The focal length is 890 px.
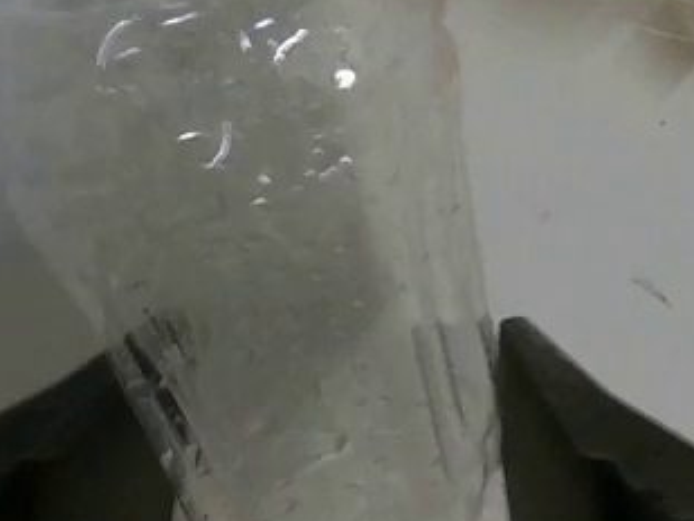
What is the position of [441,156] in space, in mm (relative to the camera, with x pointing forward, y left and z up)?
(165, -18, 20)

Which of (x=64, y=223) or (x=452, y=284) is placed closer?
(x=64, y=223)

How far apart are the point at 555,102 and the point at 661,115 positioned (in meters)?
0.028

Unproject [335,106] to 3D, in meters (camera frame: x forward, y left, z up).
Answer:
(0.146, 0.002, 0.026)

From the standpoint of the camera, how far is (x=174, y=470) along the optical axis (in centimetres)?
13.6

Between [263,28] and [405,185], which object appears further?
[405,185]

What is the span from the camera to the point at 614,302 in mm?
207

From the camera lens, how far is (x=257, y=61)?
0.139 m

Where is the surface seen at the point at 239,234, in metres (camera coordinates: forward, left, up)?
(0.147, 0.018, 0.004)

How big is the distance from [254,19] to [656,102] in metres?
0.093

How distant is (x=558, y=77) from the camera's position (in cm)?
17.2

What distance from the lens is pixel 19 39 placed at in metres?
0.132

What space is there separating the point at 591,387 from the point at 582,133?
3.38 inches

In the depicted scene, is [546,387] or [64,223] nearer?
[546,387]

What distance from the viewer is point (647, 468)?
0.082m

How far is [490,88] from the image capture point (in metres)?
0.168

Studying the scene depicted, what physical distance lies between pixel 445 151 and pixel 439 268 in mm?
23

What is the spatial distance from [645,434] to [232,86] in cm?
8.2

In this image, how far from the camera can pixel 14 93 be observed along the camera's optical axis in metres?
0.135

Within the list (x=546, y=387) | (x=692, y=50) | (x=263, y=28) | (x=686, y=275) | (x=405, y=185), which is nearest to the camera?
(x=546, y=387)

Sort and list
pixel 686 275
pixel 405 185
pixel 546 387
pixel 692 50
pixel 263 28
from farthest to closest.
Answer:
1. pixel 686 275
2. pixel 692 50
3. pixel 405 185
4. pixel 263 28
5. pixel 546 387

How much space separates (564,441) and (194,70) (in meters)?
0.081

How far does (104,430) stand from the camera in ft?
0.332
